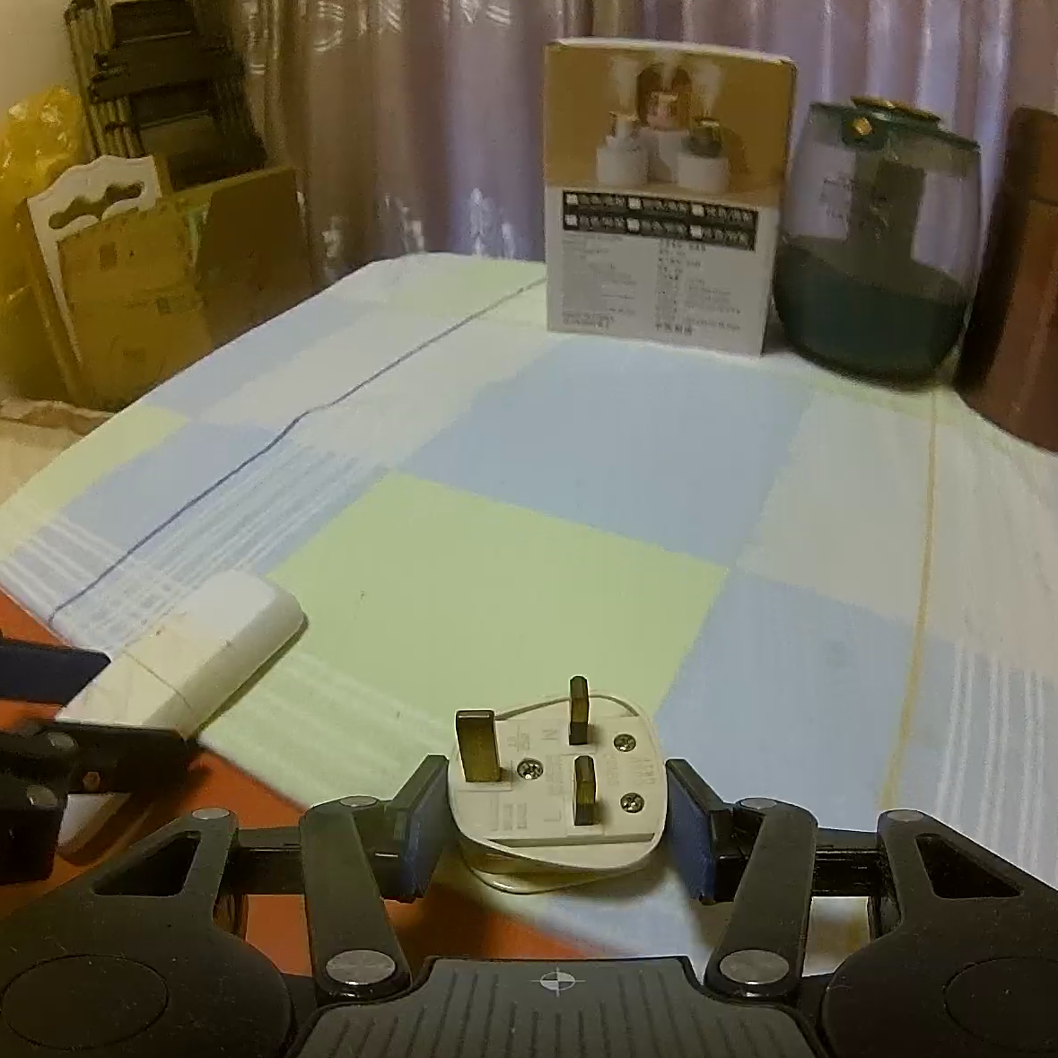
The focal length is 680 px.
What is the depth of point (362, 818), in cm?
9.9
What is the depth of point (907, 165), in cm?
26.2
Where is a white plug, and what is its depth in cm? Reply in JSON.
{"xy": [555, 787], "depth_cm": 13.3}
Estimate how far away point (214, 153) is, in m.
1.279
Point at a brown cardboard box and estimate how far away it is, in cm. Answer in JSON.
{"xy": [161, 285], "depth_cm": 82.2}
